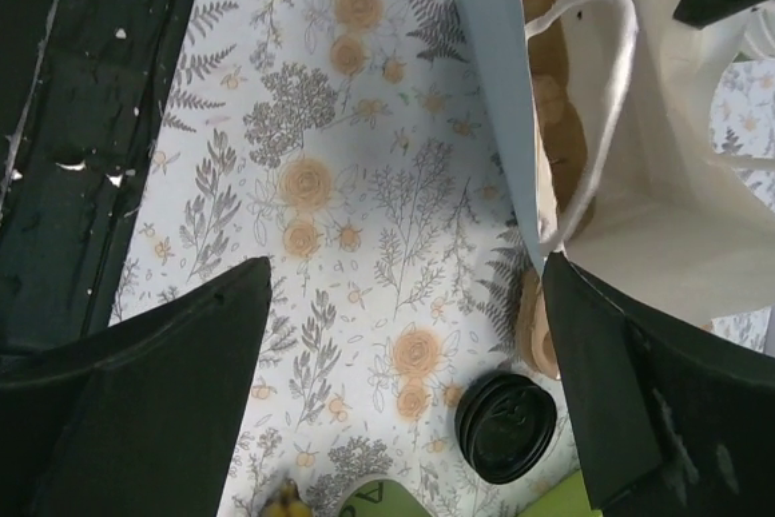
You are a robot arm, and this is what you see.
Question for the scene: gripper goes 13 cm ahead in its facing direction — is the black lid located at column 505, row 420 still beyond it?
no
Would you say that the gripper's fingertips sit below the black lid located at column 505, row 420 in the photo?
no
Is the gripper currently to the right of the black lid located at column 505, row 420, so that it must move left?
no
